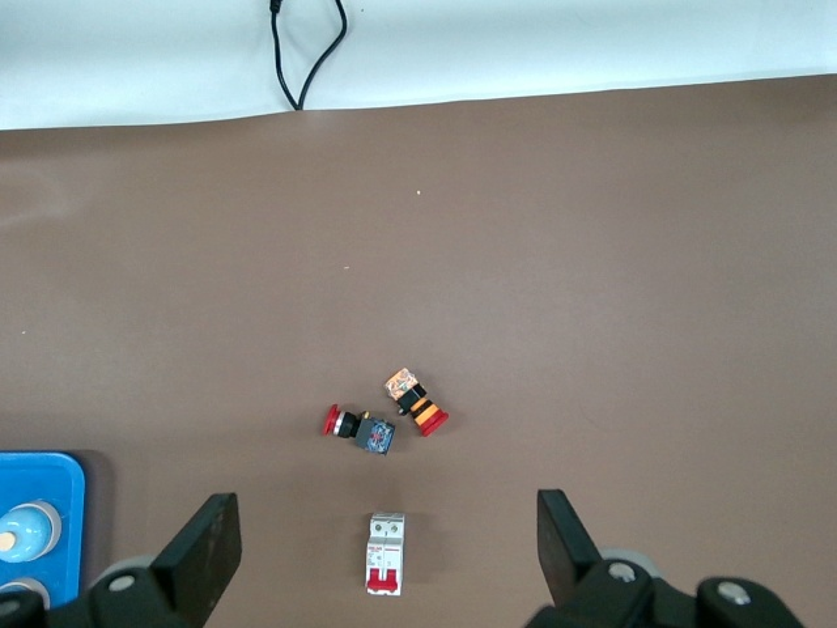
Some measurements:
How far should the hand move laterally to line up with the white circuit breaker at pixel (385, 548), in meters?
left 0.023 m
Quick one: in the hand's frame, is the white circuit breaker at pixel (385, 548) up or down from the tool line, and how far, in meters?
down 0.221 m
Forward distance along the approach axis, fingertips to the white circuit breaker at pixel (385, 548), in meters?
~0.335 m
